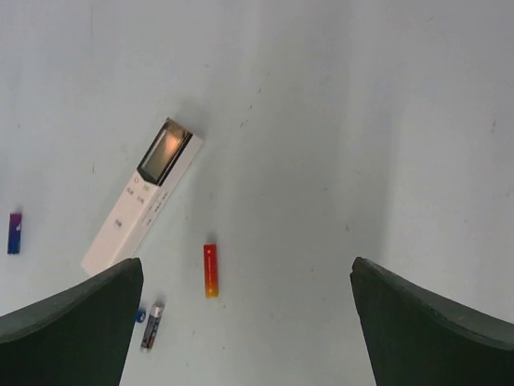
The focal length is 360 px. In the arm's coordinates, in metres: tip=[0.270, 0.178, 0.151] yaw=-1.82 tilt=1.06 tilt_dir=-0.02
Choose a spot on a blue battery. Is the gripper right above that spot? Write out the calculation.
Blue battery: at (14, 244)
Going straight down, the gripper lands at: (312, 268)
Gap right in the image ≈ -0.308 m
Gap up in the image ≈ 0.026 m
Image right, in the arm's axes = (cos(yaw), sin(yaw)) = (cos(-1.82), sin(-1.82)) = (-0.247, -0.969)
Image up, in the arm's axes = (-sin(yaw), cos(yaw)) = (0.969, -0.247)
Move = gap right * image right + gap up * image up = -0.308 * (-0.247, -0.969) + 0.026 * (0.969, -0.247) = (0.101, 0.292) m
New position = tip + move = (0.270, 0.178) + (0.101, 0.292) = (0.371, 0.470) m
Length of the move = sqrt(0.101^2 + 0.292^2) = 0.309 m
Lined up (within 0.02 m)? 0.309 >= 0.02, so no
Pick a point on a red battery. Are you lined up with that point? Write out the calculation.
Red battery: at (210, 251)
Going straight down, the gripper lands at: (312, 268)
Gap right in the image ≈ -0.081 m
Gap up in the image ≈ 0.014 m
Image right, in the arm's axes = (cos(yaw), sin(yaw)) = (cos(-1.82), sin(-1.82)) = (-0.247, -0.969)
Image up, in the arm's axes = (-sin(yaw), cos(yaw)) = (0.969, -0.247)
Move = gap right * image right + gap up * image up = -0.081 * (-0.247, -0.969) + 0.014 * (0.969, -0.247) = (0.034, 0.075) m
New position = tip + move = (0.270, 0.178) + (0.034, 0.075) = (0.304, 0.253) m
Length of the move = sqrt(0.034^2 + 0.075^2) = 0.082 m
Lined up (within 0.02 m)? 0.082 >= 0.02, so no
